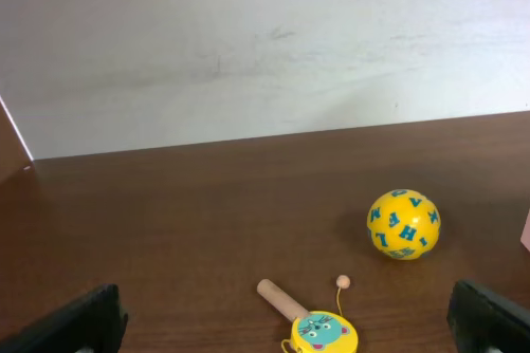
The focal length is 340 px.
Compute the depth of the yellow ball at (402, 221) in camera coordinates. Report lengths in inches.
The depth is 11.7 inches.
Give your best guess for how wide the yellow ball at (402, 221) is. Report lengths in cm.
Best guess: 6.4 centimeters.
